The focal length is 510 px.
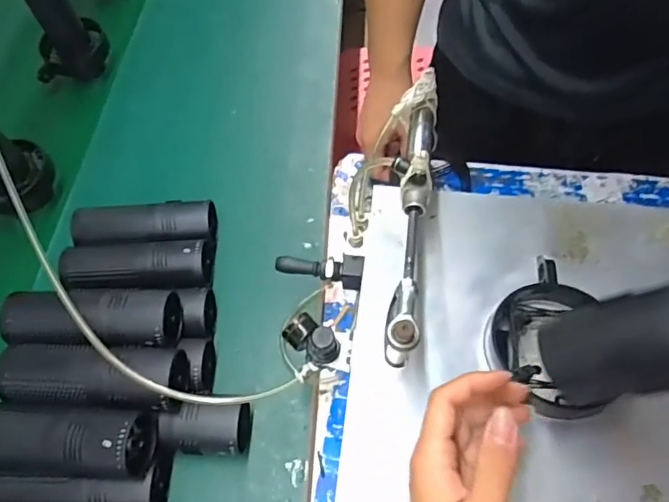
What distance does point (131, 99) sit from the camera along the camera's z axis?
750 mm

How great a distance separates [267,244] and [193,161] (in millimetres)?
170

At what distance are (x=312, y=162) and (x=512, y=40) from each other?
0.281 meters

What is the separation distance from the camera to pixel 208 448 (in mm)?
468

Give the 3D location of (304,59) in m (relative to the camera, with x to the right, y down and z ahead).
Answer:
(-0.048, -0.298, 0.795)

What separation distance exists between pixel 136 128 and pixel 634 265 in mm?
631

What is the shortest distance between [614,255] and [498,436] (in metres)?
0.238

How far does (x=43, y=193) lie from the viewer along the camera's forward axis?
66.6 cm

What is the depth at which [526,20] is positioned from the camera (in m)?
0.571

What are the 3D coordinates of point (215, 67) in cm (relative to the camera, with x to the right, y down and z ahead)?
(-18.7, -28.9, 80.0)

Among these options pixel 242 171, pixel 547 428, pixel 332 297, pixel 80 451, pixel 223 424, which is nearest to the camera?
pixel 547 428

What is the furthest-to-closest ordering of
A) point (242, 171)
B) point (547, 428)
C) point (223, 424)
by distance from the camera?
point (242, 171), point (223, 424), point (547, 428)

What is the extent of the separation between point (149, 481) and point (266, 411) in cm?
12.7

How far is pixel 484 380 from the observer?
1.068ft

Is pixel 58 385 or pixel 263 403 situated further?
pixel 263 403

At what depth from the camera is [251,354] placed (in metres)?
0.572

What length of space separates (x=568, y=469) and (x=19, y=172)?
2.195 ft

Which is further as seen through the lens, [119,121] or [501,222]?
[119,121]

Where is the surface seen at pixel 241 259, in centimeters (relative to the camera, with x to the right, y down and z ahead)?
(-11.5, 1.1, 62.9)

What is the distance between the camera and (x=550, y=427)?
0.370 metres

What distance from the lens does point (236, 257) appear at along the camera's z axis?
632mm

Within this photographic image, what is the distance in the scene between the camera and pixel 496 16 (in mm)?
582

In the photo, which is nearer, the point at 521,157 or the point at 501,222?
the point at 501,222
